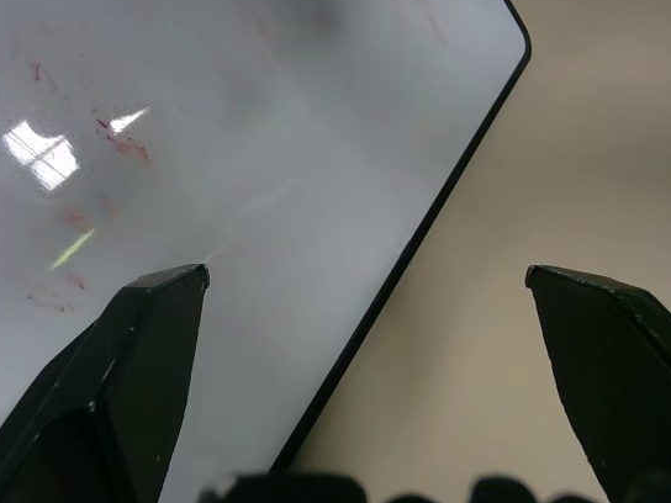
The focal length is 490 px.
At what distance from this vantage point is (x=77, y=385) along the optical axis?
6.1 centimetres

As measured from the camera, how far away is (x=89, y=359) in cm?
6.4

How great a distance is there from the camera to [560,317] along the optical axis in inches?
3.63

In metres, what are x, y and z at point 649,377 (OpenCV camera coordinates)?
(0.044, 0.018, 0.068)

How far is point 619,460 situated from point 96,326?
0.081m

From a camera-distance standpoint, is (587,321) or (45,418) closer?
(45,418)

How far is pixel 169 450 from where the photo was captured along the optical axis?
0.081 m

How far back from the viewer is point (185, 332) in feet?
0.292

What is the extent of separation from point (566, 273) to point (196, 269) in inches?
2.94

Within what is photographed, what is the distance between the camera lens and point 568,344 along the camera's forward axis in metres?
0.089

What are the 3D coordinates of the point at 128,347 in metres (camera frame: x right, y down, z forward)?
(-0.028, 0.013, 0.066)

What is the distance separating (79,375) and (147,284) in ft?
0.073

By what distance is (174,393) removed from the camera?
0.082 m

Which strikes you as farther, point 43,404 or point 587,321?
point 587,321

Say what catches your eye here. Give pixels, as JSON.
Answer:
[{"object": "drawings", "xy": [122, 141]}]

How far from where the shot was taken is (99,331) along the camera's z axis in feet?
0.223

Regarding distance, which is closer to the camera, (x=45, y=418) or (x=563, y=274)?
(x=45, y=418)
